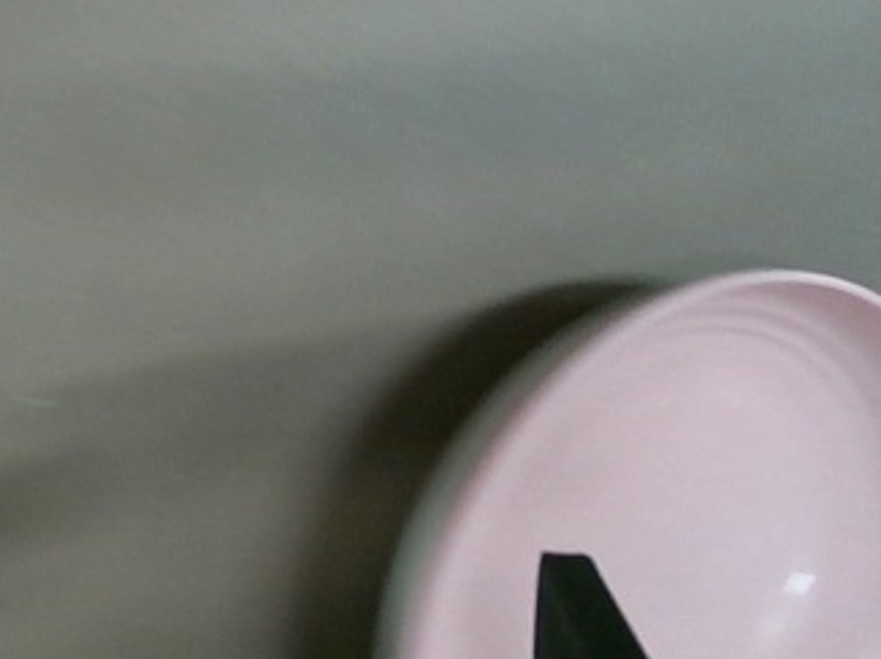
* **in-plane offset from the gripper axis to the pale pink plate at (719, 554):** right by 13.5 cm; down by 5.1 cm
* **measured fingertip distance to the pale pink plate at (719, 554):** 19.9 cm
